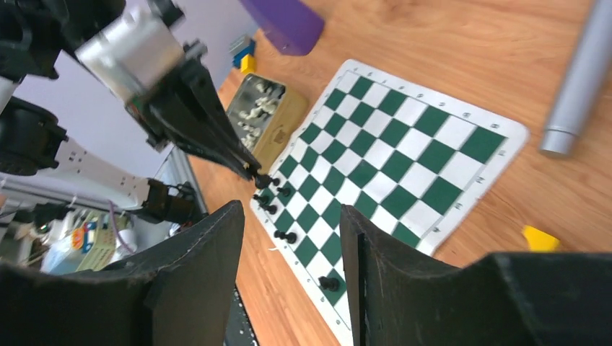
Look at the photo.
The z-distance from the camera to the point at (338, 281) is 0.42 meters.
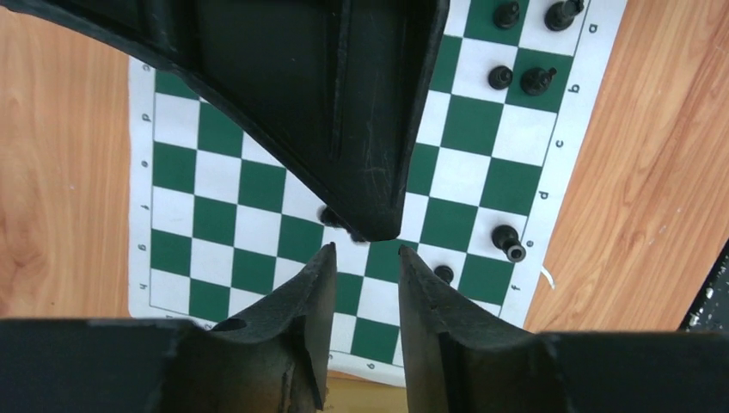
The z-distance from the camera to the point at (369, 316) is 0.31 meters.
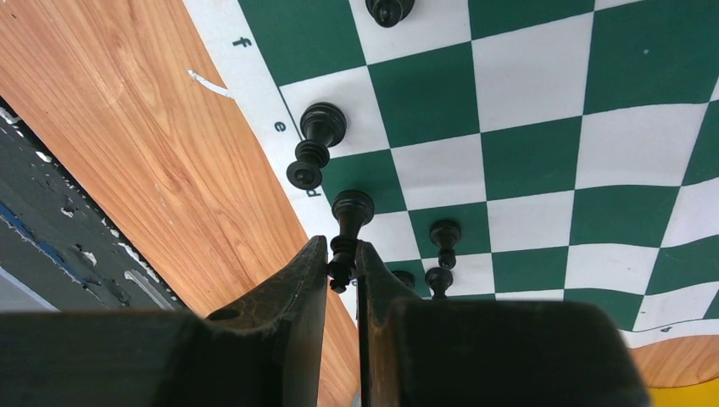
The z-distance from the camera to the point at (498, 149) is 0.15 meters.
